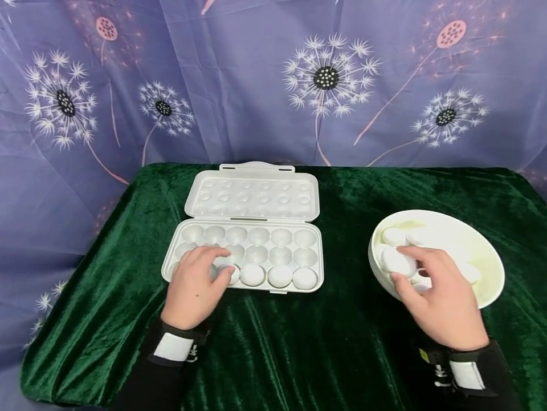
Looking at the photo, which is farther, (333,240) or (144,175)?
(144,175)

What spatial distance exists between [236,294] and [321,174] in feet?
1.31

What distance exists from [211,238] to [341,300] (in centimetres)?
28.9

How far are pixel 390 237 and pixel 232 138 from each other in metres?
0.43

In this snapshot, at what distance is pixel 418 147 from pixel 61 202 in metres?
0.75

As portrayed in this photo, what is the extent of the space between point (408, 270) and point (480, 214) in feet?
1.16

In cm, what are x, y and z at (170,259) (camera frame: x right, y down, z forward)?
(-20.3, 11.7, 52.7)

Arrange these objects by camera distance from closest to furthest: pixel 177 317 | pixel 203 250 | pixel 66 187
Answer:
pixel 177 317, pixel 203 250, pixel 66 187

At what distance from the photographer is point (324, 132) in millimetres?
632

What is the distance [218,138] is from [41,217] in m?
0.40

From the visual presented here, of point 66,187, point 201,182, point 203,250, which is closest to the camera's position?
point 203,250

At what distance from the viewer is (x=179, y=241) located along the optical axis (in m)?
0.55

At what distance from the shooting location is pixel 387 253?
411mm

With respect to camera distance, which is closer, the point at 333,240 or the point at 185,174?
the point at 333,240

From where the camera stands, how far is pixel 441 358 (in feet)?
1.15

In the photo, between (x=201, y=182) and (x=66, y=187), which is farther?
(x=201, y=182)

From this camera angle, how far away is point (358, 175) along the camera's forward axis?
0.71 m

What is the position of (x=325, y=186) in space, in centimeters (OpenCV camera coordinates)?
(13.0, -5.2, 68.8)

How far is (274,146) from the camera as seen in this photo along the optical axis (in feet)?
2.23

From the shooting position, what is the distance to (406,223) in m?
0.55

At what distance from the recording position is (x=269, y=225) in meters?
0.58

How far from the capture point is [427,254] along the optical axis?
1.207 feet

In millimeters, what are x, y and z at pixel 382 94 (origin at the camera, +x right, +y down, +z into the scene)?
(211, -240, 539)
